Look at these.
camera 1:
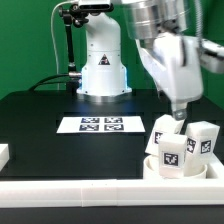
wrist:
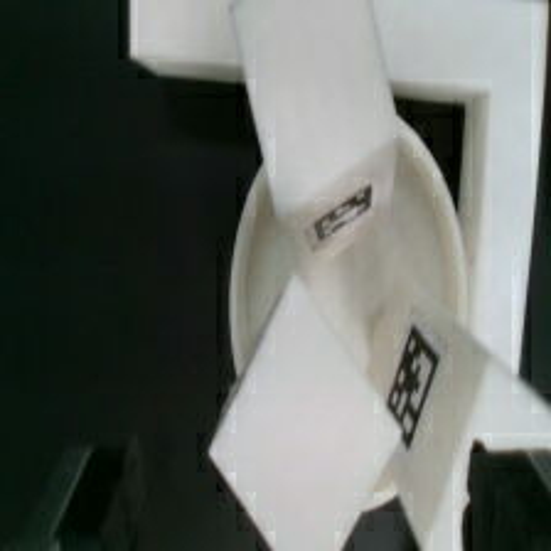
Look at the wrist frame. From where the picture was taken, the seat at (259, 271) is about 0.187m away.
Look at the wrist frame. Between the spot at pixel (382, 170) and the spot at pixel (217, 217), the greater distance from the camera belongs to the spot at pixel (217, 217).
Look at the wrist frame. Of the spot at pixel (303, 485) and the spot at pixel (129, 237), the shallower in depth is the spot at pixel (303, 485).
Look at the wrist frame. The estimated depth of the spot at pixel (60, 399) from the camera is 0.217m.
